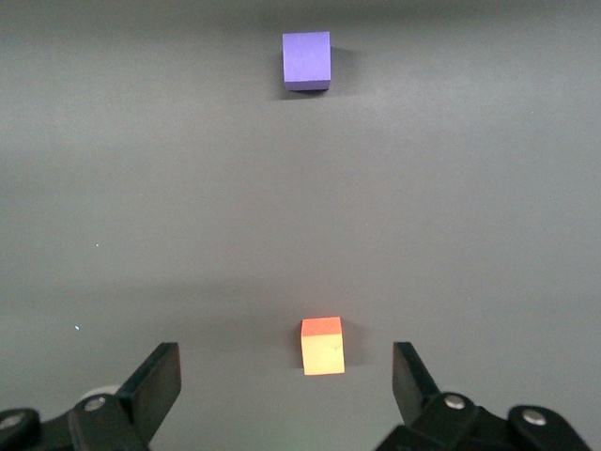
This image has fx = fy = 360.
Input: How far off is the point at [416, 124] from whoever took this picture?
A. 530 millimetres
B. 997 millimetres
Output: A
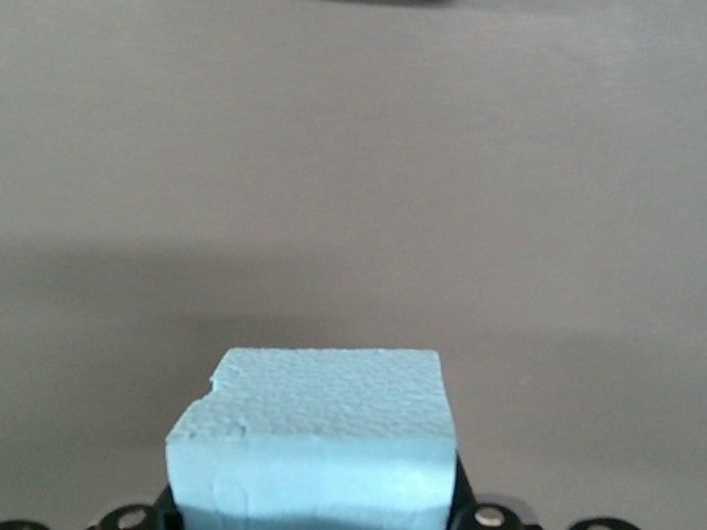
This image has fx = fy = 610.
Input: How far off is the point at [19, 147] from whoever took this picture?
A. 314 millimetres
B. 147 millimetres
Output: A
